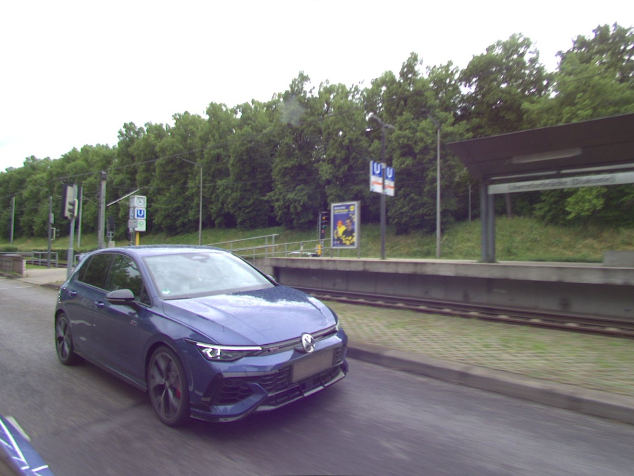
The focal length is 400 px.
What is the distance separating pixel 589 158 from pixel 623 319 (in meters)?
4.25

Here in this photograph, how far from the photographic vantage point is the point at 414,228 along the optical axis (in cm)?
3638

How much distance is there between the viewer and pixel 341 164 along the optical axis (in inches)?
1530

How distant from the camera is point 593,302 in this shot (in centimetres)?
896

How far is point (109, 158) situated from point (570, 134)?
7249 cm

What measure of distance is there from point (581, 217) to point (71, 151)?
84335mm

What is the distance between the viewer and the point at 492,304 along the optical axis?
10.4m

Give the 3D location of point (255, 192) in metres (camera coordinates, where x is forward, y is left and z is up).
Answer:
(46.81, 7.26, 5.16)

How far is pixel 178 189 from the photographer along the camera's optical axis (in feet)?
181

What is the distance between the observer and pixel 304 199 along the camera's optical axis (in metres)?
40.2

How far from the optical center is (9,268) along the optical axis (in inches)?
762

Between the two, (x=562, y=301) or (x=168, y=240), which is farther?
(x=168, y=240)

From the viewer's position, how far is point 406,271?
11.4m

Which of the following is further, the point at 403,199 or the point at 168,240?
the point at 168,240

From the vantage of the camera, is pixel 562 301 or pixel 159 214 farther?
pixel 159 214

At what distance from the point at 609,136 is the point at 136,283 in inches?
415

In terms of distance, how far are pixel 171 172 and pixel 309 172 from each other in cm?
2417

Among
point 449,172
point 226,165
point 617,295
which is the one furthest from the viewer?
point 226,165

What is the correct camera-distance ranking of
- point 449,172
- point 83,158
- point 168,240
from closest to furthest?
point 449,172 → point 168,240 → point 83,158

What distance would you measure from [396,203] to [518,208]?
12.9m

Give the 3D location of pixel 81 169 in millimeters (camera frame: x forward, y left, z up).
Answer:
(70117, 41572, 11706)

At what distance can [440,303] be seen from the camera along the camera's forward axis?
10899mm

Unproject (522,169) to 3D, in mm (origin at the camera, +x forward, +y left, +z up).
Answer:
(11698, -6111, 1976)
